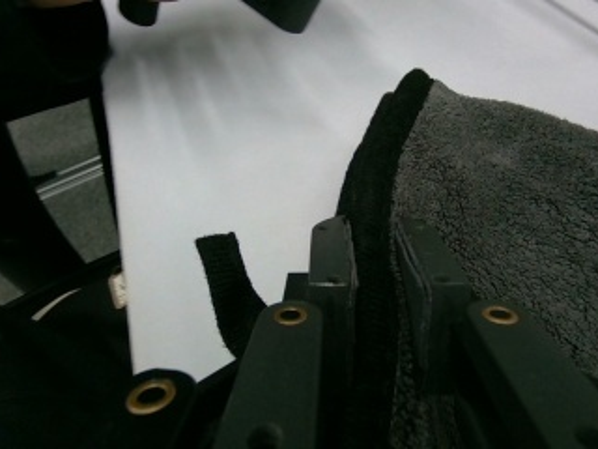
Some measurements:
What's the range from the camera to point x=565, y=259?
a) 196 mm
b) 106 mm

b)

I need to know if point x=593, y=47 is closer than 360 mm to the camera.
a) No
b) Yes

b)

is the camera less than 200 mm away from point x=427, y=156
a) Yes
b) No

a)

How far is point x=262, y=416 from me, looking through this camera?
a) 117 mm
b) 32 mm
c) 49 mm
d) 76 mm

c)

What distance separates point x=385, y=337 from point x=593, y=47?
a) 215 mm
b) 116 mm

a)

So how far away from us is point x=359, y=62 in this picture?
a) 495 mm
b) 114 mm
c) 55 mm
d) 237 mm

d)

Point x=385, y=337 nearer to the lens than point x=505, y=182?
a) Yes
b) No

a)

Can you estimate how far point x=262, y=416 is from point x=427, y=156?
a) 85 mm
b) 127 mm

b)

